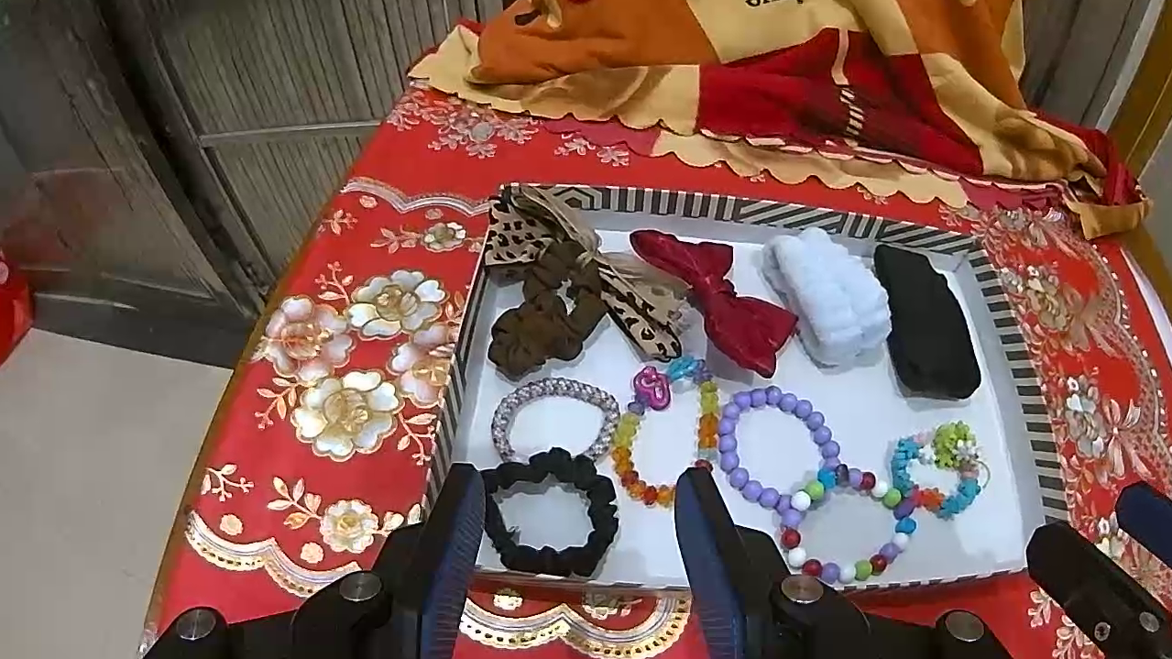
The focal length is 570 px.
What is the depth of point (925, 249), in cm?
33.4
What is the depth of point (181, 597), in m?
0.222
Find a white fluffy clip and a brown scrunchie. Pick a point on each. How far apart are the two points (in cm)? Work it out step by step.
White fluffy clip: at (840, 306), depth ≈ 28.7 cm
Brown scrunchie: at (540, 331), depth ≈ 28.8 cm
Offset in the image plane ≈ 16.4 cm
Depth offset = 28.8 - 28.7 = 0.1 cm
Straight-line distance = sqrt(offset in the image plane^2 + depth offset^2) = sqrt(16.4^2 + 0.1^2) = 16.4 cm
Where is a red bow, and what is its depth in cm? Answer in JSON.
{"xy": [749, 331], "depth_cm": 27.8}
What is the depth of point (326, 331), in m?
0.322
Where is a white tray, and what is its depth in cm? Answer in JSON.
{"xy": [866, 405], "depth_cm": 28.9}
